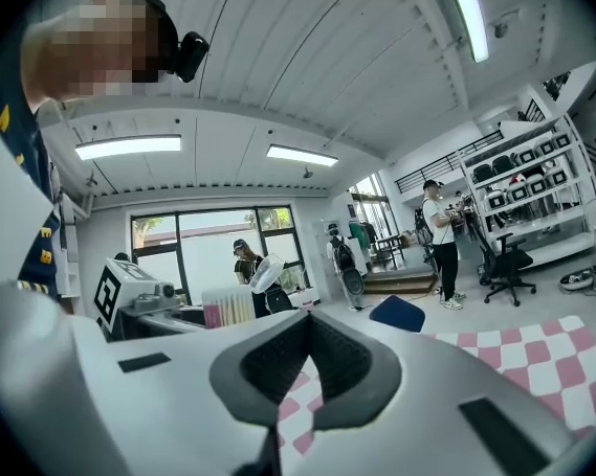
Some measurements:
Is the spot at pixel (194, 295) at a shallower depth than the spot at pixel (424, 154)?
Yes
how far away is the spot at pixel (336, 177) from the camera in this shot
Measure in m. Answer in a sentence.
In this image, the depth of the spot at pixel (336, 177) is roughly 3.82 metres.
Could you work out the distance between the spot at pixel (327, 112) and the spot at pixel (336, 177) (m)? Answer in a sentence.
The spot at pixel (336, 177) lies at a distance from the spot at pixel (327, 112) of about 2.16 metres.
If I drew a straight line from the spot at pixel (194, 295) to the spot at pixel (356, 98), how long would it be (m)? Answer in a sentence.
Measured in 3D, the distance from the spot at pixel (194, 295) to the spot at pixel (356, 98) is 4.12 metres.
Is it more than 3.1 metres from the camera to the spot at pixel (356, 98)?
No
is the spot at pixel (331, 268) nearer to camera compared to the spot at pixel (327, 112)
No
